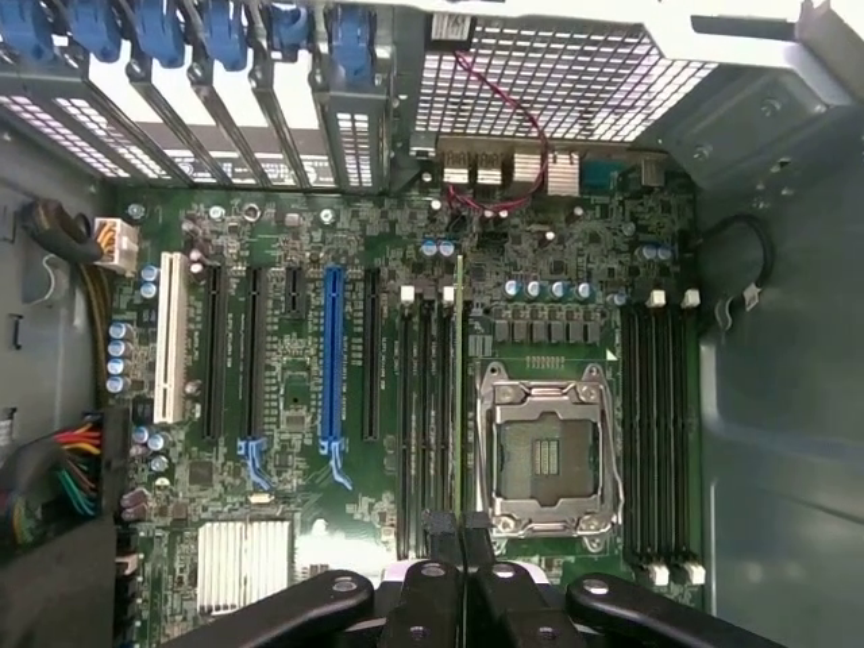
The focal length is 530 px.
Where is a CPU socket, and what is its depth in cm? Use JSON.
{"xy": [544, 451], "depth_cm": 29.0}
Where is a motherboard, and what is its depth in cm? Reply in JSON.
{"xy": [338, 367], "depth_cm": 28.2}
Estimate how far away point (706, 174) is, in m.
0.252
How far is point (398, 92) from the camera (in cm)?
22.3
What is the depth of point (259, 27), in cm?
17.6
